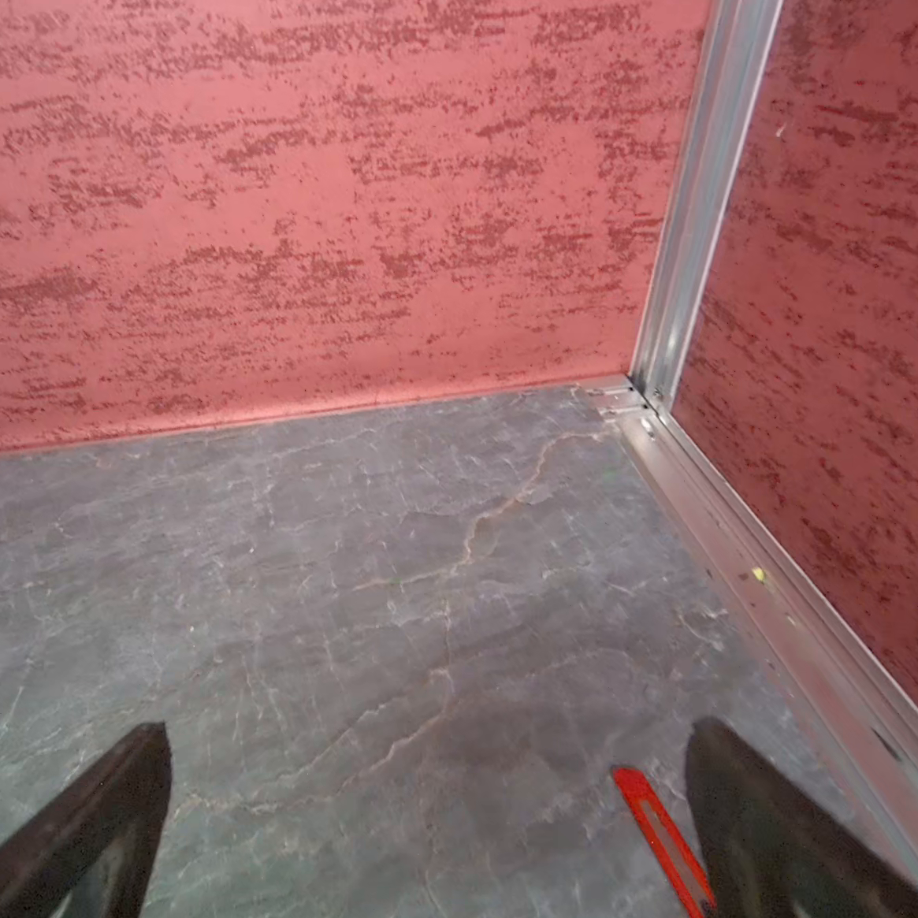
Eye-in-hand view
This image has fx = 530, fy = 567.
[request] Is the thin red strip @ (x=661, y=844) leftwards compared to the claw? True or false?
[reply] false
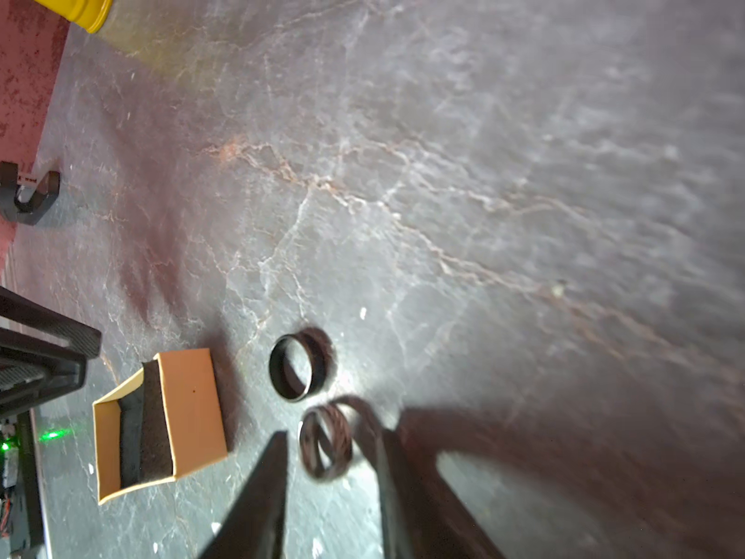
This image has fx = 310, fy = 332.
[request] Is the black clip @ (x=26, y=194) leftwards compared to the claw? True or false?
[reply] true
